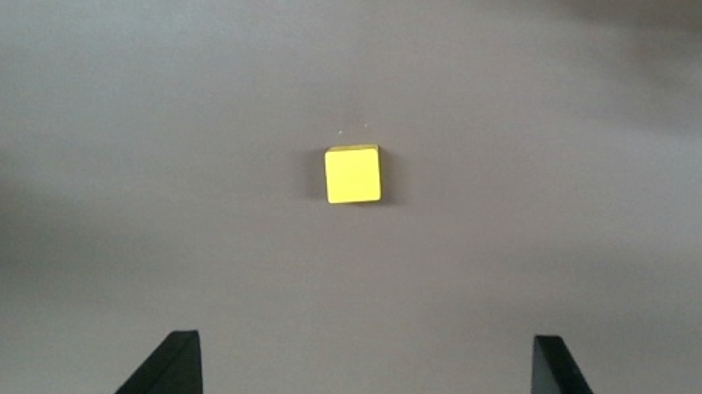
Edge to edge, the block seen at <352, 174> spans 5.4 cm.
